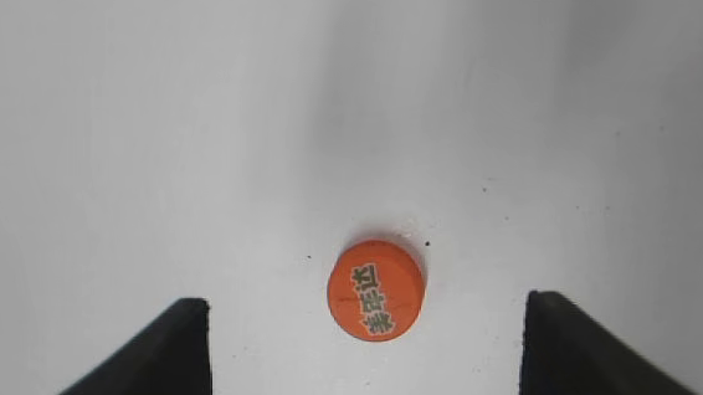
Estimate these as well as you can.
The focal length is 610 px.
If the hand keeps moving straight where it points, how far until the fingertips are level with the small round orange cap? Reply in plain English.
Close to 5.4 centimeters.
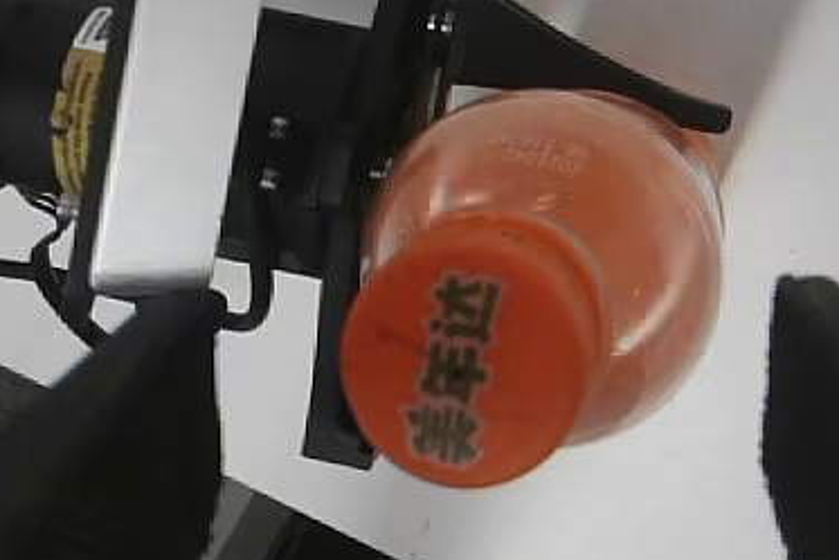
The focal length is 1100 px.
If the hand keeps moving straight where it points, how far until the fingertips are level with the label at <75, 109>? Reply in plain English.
Close to 15.1 centimeters.
